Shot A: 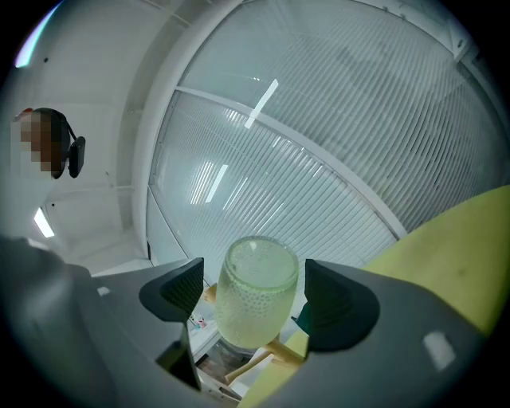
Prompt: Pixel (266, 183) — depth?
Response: 48.3 cm.

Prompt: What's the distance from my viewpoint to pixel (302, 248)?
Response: 44.9 cm.

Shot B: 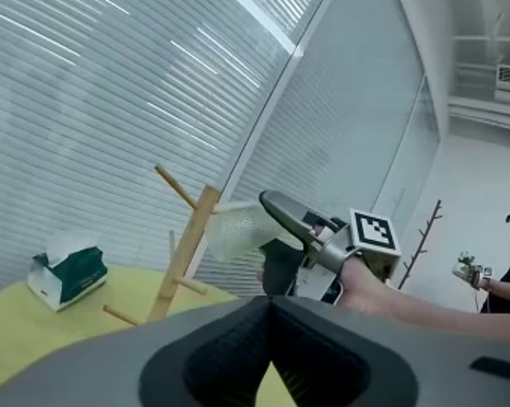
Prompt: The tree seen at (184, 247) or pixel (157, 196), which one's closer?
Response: The tree seen at (184, 247).

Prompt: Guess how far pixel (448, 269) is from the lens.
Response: 174.0 cm.

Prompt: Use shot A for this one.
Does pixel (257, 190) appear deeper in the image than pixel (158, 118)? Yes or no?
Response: No.

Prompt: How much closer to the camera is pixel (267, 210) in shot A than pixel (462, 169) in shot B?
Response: 129.1 cm.

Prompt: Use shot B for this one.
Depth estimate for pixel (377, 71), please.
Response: 94.8 cm.

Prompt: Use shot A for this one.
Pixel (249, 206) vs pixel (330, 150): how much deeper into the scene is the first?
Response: 20.1 cm.

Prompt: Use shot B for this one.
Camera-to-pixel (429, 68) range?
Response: 123.6 cm.

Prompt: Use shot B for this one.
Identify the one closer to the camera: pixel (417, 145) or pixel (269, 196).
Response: Pixel (269, 196).

